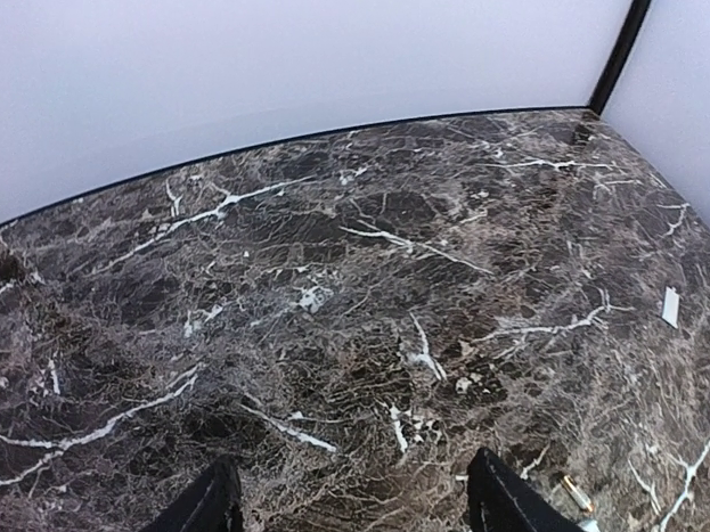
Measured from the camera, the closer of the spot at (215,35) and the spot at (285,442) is the spot at (285,442).
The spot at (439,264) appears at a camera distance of 401 millimeters.
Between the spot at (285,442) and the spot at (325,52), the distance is 450 millimeters.
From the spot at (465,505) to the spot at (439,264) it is 335 millimeters.
